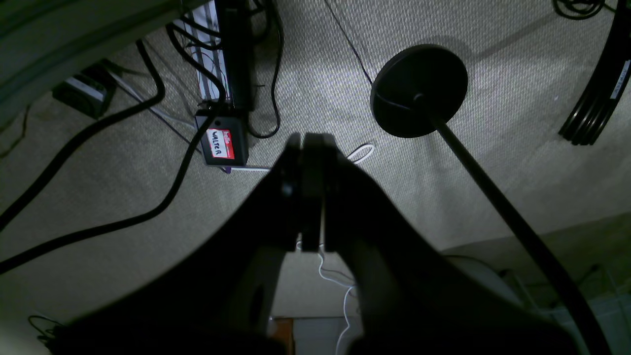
Relative to pixel (x=480, y=41), how far back does pixel (x=591, y=266) sit (inches)? Round it. Just the number. -> 28
Estimate depth: the labelled black box at pixel (x=222, y=142). Measure in inches. Round it. Just the number. -> 23
distance camera pixel (x=80, y=198)
Measure in inches. Round it. Just the number. -> 31
From where the camera sits, does pixel (x=176, y=201) lie nearer than pixel (x=535, y=299)? Write 1 for yes and 0 for no. -> 1
In this image, which is closer: pixel (x=507, y=288) or pixel (x=4, y=185)? -> pixel (x=4, y=185)
I'm wondering how far pixel (x=4, y=185) is from the labelled black box at pixel (x=222, y=142). Measure in inches. Round it. Just the number. -> 27
